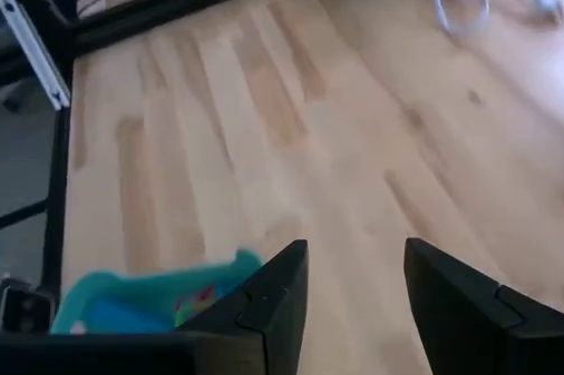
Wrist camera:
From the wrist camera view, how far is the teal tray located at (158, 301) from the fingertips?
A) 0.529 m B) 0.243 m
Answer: B
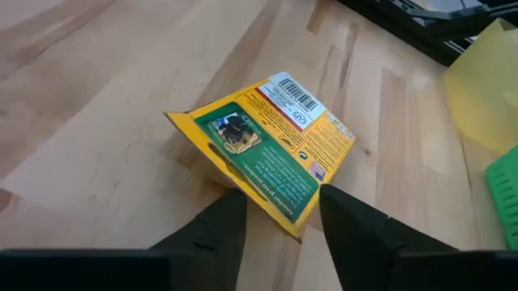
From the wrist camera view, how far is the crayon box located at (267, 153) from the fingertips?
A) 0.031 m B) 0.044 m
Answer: A
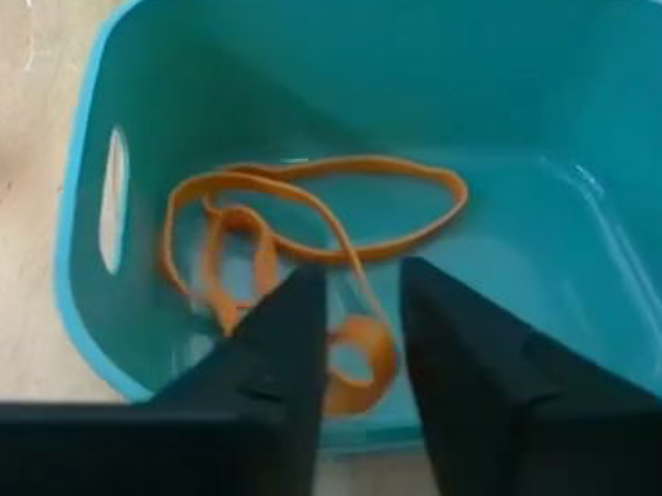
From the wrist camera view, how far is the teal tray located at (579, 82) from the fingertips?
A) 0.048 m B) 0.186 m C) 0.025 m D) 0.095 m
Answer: D
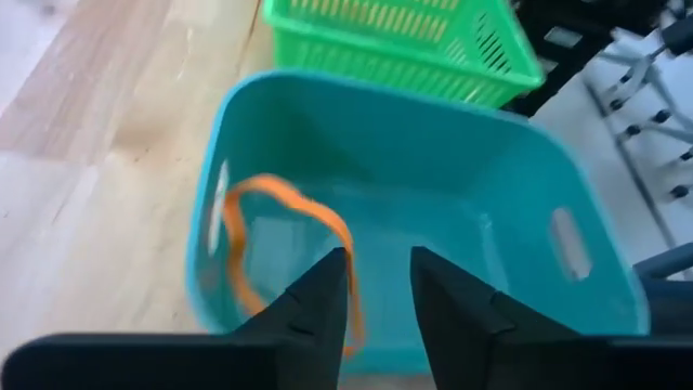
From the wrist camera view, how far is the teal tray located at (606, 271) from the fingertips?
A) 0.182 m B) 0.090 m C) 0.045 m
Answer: B
